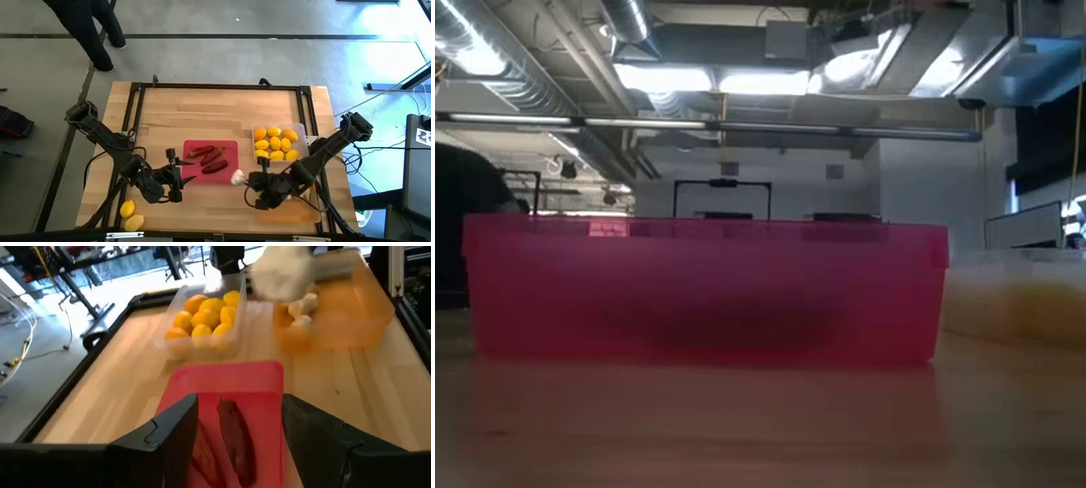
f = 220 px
vertical offset, wrist-cam image, gripper line to the peppers at (234, 441)
Answer in a sentence. Moving 139 mm down aligns it.
